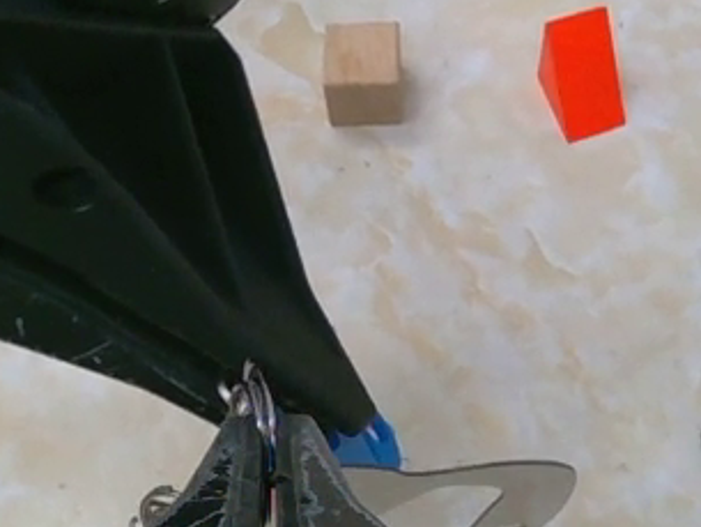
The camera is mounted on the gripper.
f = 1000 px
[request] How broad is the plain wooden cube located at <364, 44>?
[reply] 1.2 inches
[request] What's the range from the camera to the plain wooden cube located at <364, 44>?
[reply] 15.5 inches
